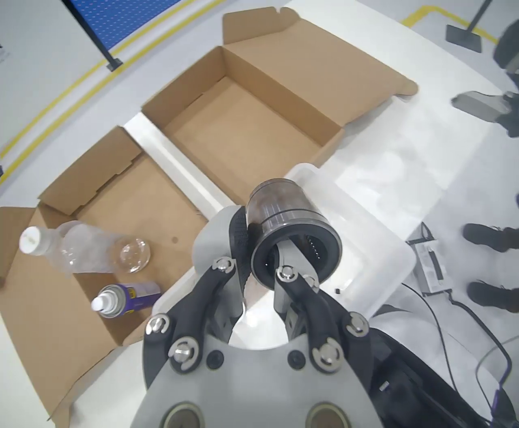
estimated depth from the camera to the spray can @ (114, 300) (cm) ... 24.8
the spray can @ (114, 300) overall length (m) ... 0.104
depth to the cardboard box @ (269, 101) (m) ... 0.402
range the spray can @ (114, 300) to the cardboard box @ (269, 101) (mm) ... 445
